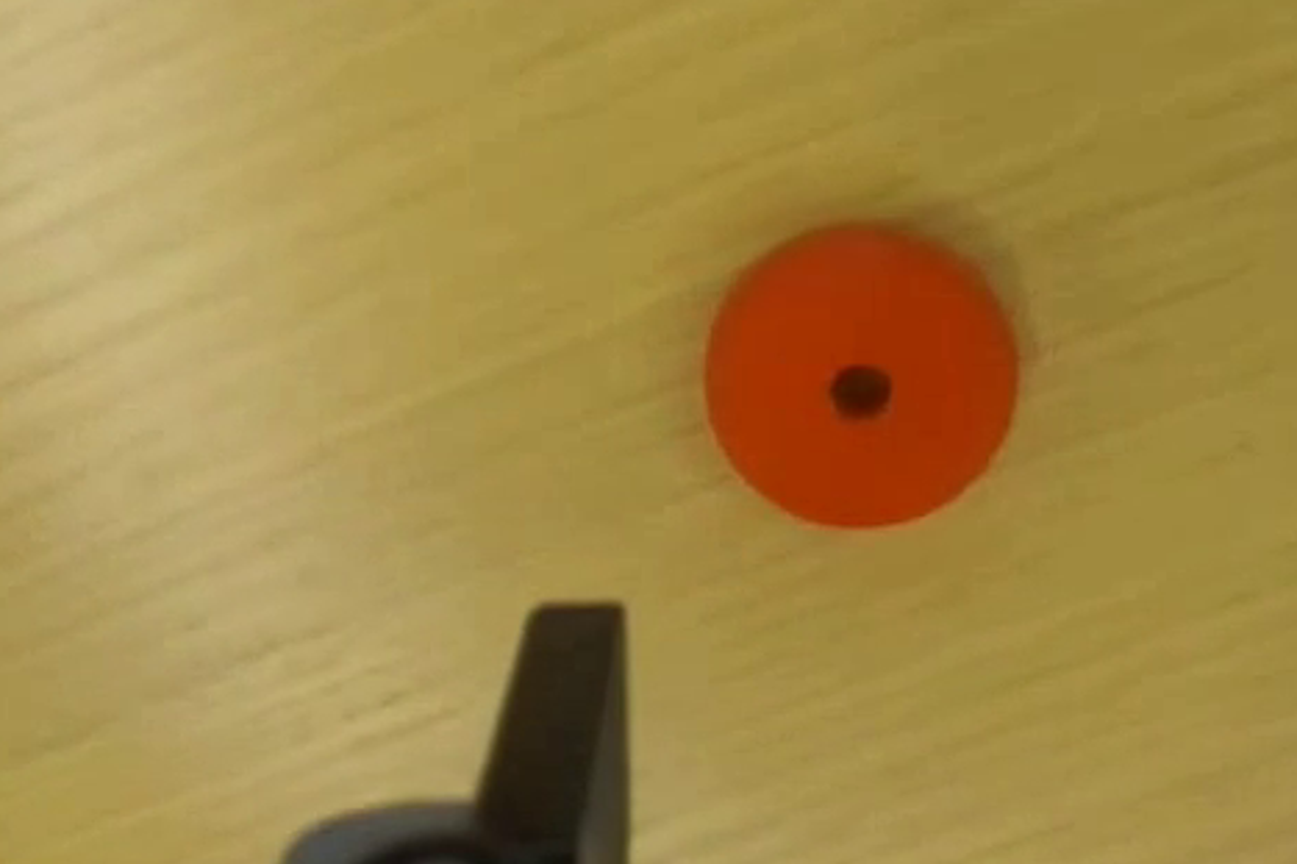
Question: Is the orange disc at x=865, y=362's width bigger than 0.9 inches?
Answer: yes

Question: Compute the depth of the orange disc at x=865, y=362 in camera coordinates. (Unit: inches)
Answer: 9.4 inches

